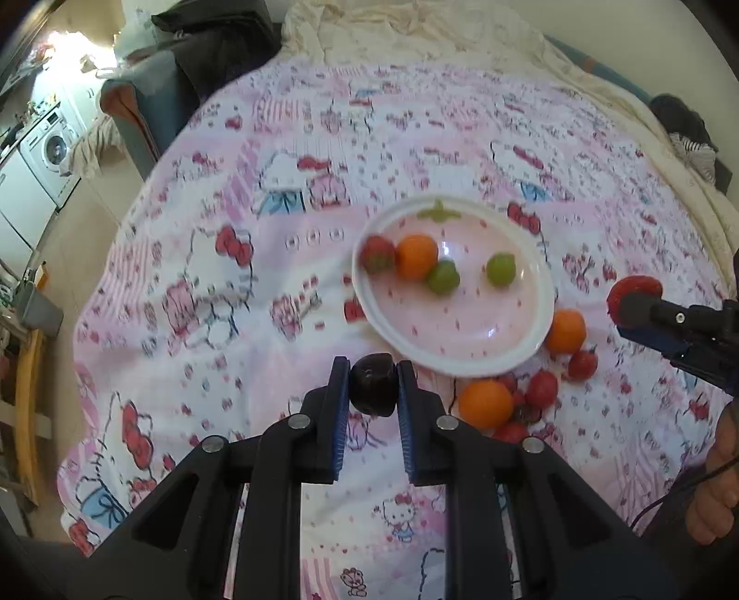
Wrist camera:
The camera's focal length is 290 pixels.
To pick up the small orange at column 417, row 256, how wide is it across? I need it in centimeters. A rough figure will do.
Around 4 cm, I'd say.
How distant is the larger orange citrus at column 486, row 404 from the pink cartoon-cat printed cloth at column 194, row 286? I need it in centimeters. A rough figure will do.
They're about 27 cm apart.
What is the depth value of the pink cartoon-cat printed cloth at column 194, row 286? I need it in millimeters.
The pink cartoon-cat printed cloth at column 194, row 286 sits about 232 mm away.
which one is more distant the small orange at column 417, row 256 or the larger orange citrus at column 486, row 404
The small orange.
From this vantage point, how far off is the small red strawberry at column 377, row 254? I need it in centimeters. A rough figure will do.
23 cm or so.
